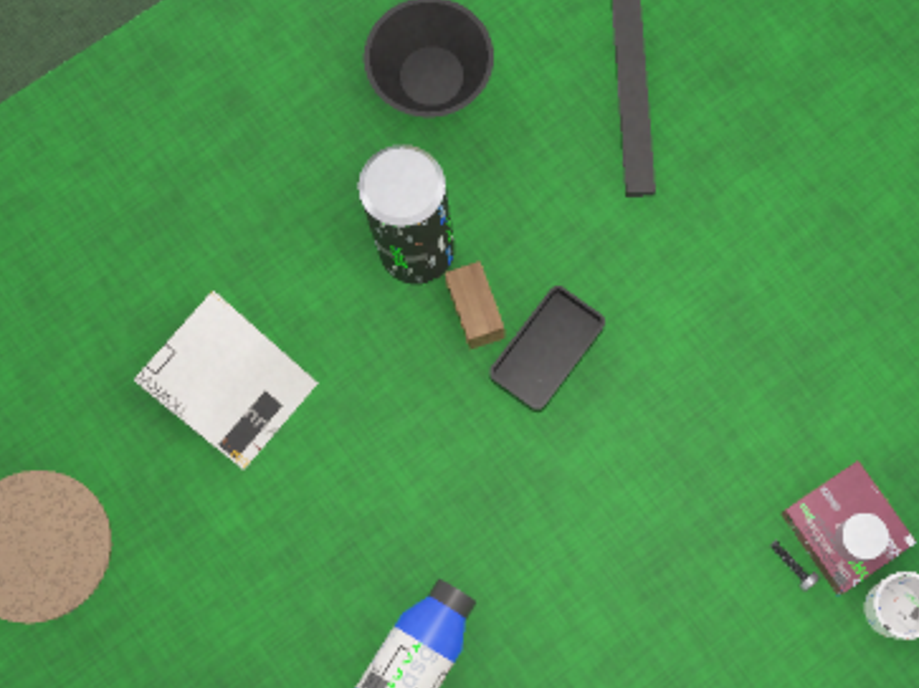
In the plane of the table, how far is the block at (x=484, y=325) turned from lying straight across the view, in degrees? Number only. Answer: 71
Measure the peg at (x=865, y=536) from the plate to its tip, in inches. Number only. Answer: 1
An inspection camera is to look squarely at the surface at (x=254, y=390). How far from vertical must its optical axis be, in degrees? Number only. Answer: 36
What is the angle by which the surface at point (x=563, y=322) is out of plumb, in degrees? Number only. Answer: 90
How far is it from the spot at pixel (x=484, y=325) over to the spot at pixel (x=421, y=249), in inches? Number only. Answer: 3
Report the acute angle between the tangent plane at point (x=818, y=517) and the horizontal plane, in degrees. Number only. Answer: 0
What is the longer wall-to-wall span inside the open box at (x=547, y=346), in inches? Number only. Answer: 3
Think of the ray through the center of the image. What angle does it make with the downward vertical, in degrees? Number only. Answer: 14
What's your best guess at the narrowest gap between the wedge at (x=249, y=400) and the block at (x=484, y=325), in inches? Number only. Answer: 4
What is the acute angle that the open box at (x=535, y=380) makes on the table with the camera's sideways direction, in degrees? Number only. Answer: 53
